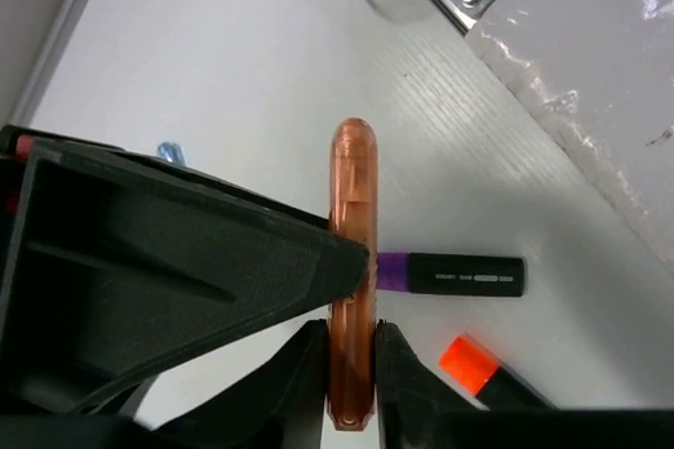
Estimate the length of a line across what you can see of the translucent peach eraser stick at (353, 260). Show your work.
Actual size: about 8.3 cm
Endpoints: (352, 430), (354, 119)
Size in pixels = sqrt((354 - 352)^2 + (430 - 119)^2) = 311 px
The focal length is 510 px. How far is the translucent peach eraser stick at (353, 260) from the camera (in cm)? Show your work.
Depth = focal length * actual size / size in pixels = 510 * 8.3 / 311 = 13.6 cm
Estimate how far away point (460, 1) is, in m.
0.300
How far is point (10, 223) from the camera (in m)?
0.126
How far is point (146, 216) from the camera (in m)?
0.126
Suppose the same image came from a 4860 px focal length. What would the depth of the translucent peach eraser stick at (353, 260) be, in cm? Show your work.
Depth = focal length * actual size / size in pixels = 4860 * 8.3 / 311 = 129.7 cm
